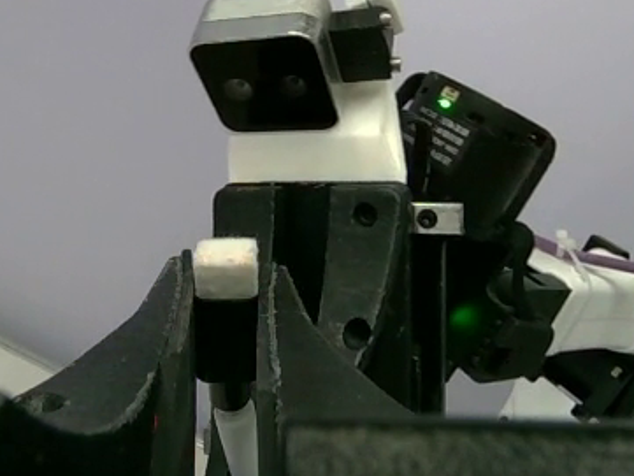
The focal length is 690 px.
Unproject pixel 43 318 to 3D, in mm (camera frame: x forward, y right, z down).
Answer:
(886, -361, 106)

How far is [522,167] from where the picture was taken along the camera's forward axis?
275 mm

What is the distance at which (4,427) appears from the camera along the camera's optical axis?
0.039 m

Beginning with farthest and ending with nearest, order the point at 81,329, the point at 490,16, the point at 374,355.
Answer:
1. the point at 81,329
2. the point at 490,16
3. the point at 374,355

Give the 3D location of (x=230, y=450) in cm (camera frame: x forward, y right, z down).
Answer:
(16.4, -2.1, 5.0)

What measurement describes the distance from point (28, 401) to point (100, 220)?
0.797m

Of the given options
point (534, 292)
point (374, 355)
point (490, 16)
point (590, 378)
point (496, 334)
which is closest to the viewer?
point (374, 355)

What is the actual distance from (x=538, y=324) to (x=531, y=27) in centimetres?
47.6

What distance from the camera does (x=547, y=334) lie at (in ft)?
1.092

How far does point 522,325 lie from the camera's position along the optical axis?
1.054 ft

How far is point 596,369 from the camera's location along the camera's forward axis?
522 mm

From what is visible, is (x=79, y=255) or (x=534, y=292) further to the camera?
(x=79, y=255)

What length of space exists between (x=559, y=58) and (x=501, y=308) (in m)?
0.488

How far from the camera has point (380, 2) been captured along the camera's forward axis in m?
0.213

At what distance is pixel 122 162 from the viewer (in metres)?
0.810

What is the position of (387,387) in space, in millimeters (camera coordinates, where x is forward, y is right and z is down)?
(199, 19, 42)

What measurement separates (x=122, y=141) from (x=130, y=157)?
21 mm

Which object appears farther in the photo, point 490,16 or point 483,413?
point 483,413

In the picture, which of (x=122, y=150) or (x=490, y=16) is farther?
(x=122, y=150)

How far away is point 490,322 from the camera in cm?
31.4

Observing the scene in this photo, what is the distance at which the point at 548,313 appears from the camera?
0.353 meters

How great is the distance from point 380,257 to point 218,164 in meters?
0.626

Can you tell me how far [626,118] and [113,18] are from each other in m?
0.568
